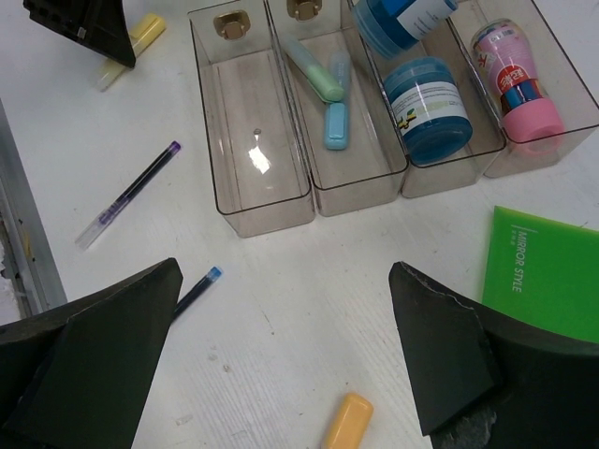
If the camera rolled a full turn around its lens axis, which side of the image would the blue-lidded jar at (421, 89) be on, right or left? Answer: right
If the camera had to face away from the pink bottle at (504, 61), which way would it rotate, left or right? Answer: left
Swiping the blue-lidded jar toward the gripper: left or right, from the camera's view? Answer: left
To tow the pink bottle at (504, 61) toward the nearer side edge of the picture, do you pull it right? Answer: yes
